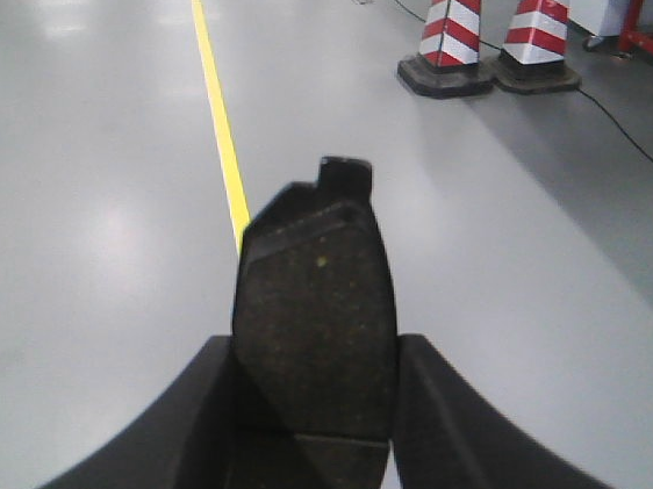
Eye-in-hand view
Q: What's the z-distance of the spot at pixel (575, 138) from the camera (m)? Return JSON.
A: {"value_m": 2.21}
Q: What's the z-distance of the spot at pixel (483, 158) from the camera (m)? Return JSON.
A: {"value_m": 2.09}
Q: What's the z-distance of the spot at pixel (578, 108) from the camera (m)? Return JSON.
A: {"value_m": 2.40}
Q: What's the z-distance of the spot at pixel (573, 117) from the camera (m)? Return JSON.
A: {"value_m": 2.33}
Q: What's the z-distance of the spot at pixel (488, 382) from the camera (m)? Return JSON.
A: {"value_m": 1.34}
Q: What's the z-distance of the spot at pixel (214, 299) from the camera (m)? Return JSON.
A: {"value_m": 1.51}
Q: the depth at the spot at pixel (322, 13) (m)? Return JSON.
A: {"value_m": 3.23}
